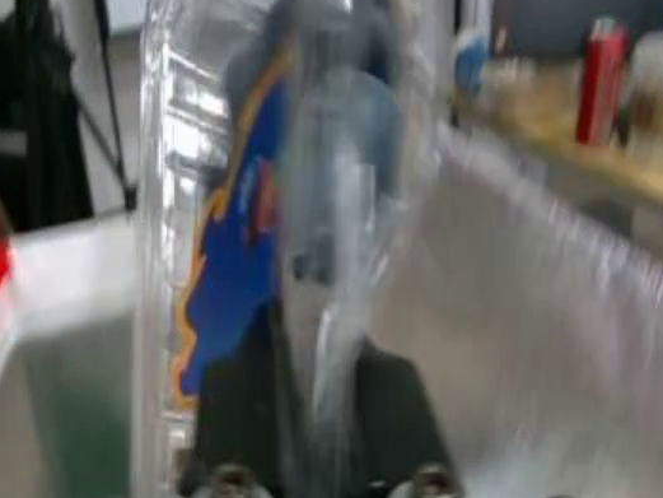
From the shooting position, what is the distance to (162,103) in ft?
0.481

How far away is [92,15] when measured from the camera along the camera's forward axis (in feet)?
7.291

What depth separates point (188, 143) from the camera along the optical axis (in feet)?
0.472

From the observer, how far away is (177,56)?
14.9cm

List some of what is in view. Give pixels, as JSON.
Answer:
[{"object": "takeout container", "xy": [295, 153]}]
